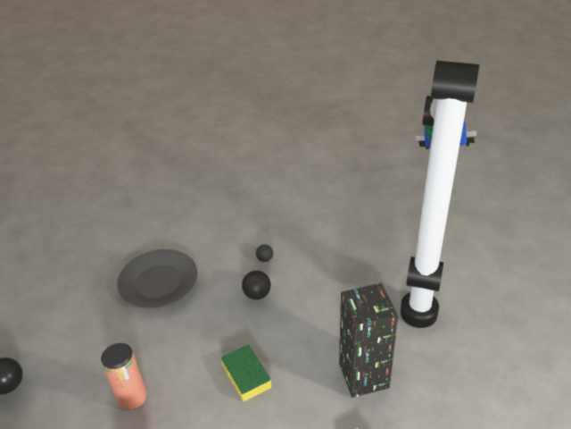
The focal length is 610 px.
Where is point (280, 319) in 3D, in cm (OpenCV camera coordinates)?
(-1.0, 21.4, 124.2)

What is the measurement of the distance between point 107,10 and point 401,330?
1928 millimetres

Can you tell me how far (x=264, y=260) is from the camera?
53.07 inches

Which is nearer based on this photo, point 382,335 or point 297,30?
point 382,335

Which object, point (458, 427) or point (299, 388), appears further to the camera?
point (299, 388)

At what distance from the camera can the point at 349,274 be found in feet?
4.353

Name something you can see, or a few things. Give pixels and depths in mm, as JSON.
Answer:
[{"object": "can", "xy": [124, 375], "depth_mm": 1031}, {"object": "sponge", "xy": [246, 373], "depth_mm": 1114}, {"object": "ball", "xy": [256, 284], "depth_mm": 1244}, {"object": "box", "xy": [367, 339], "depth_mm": 995}]

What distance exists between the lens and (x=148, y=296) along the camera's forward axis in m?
1.299

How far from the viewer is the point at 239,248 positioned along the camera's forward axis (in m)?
1.405

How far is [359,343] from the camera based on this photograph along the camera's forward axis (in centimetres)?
99.7

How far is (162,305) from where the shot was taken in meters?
1.263

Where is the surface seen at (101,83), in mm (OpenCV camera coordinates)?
(-614, -436, 2028)

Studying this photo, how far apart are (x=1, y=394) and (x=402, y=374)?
0.741 meters

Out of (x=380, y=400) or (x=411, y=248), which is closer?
(x=380, y=400)

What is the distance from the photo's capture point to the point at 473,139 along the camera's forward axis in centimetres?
130.2

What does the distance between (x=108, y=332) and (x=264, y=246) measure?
37.3cm

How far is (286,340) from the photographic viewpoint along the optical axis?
120.2cm

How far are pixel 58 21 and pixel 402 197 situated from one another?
65.88 inches
